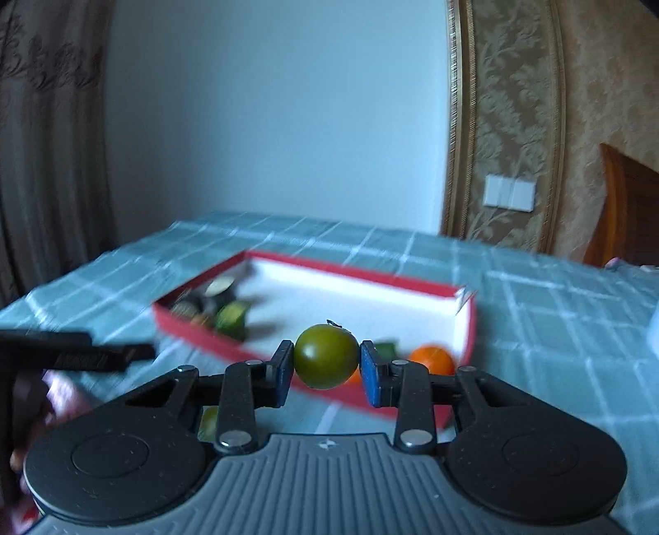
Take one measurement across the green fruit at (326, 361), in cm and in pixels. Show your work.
True size ≈ 2.9 cm
Opposite edges: (326, 324), (326, 389)
Size in the image = 389 - 324 = 65 px
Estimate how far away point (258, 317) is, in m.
0.341
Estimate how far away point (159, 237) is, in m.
0.616
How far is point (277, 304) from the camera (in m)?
0.366
